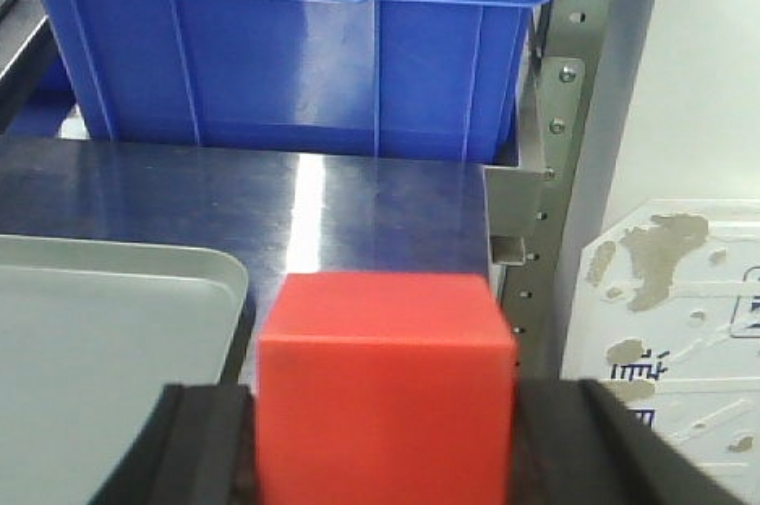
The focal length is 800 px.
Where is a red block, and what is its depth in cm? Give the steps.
Position in the image: (384, 368)
Opposite edges: (256, 417), (509, 425)
Size in the image = sqrt((509 - 256)^2 + (425 - 417)^2) = 253 px
Real size: about 3.2 cm
Distance from the camera = focal length * real size / size in the image = 800 * 3.2 / 253 = 10.1 cm
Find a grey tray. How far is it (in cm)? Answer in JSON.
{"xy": [20, 355], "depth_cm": 39.7}
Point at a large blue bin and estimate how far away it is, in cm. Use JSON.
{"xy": [363, 26], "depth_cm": 52.0}
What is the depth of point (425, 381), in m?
0.10
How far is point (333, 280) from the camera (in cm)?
12.9
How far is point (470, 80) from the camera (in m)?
0.54
